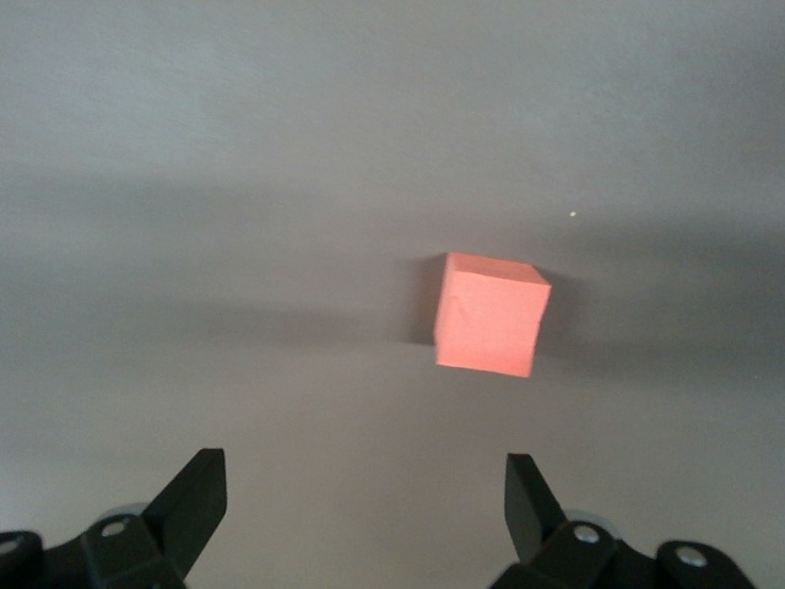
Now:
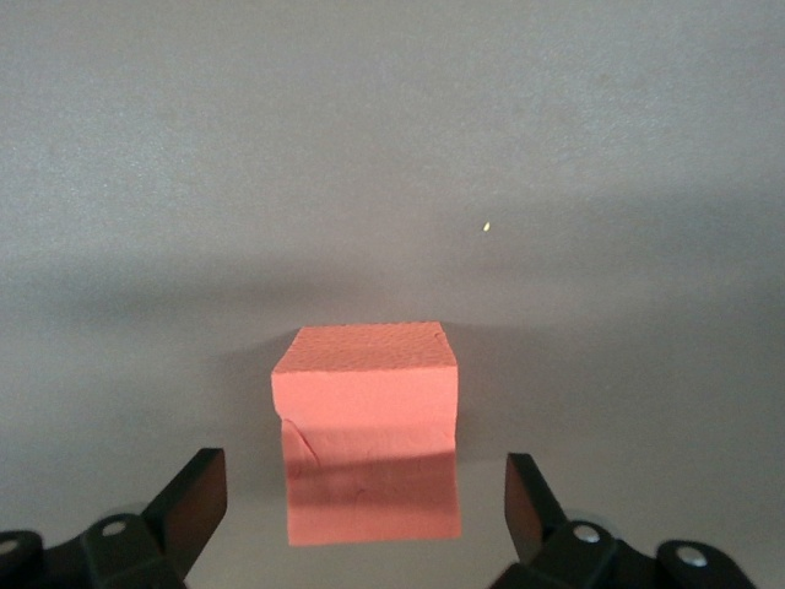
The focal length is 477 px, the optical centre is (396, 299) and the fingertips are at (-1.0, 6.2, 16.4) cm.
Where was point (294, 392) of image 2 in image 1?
[464, 282]
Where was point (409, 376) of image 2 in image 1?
[524, 285]
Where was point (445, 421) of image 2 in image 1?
[536, 312]
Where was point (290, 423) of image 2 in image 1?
[456, 298]
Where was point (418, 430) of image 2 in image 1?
[521, 314]
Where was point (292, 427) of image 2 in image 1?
[457, 300]
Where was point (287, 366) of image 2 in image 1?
[459, 268]
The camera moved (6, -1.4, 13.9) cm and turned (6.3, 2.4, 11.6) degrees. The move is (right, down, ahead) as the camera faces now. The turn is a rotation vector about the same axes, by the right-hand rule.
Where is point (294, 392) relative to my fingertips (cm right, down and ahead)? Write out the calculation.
Same point in image 1: (464, 282)
Lens distortion: small
Without the rotation = (464, 282) rotated by (-6.3, -2.4, -11.6) degrees = (444, 323)
Parallax in x = 444 − 294 = 150 px
Pixels from centre = 444 − 396 = 48 px
Depth = (focal length × move right − pixels from centre × move ahead) ÷ parallax = (477 × 6 − 48 × 13.9) ÷ 150 = (2862 − 667.2) ÷ 150 = 2194.8 ÷ 150 = 14.6 cm
Right of the camera = (x − centre x) × depth ÷ focal length = (294 − 396) × 14.6 ÷ 477 = -3.1 cm
Down from the camera = (y − centre y) × depth ÷ focal length = (392 − 299) × 14.6 ÷ 477 = 2.8 cm
Offset = (right, down, depth) − fingertips = (-3.1, 2.8, 14.6) − (-1.0, 6.2, 16.4) = (-2.1, -3.4, -1.8) cm
Between the fingers? no
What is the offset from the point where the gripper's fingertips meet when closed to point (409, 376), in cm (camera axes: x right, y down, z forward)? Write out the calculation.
Same point in image 1: (524, 285)
Lens distortion: small
Without the rotation = (524, 285) rotated by (-6.3, -2.4, -11.6) degrees = (503, 314)
Parallax in x = 503 − 409 = 94 px
Pixels from centre = 503 − 396 = 107 px
Depth = (focal length × move right − pixels from centre × move ahead) ÷ parallax = (477 × 6 − 107 × 13.9) ÷ 94 = (2862 − 1487.3) ÷ 94 = 1374.7 ÷ 94 = 14.6 cm
Right of the camera = (x − centre x) × depth ÷ focal length = (409 − 396) × 14.6 ÷ 477 = 0.4 cm
Down from the camera = (y − centre y) × depth ÷ focal length = (376 − 299) × 14.6 ÷ 477 = 2.4 cm
Offset = (right, down, depth) − fingertips = (0.4, 2.4, 14.6) − (-1.0, 6.2, 16.4) = (1.4, -3.8, -1.8) cm
Between the fingers? no
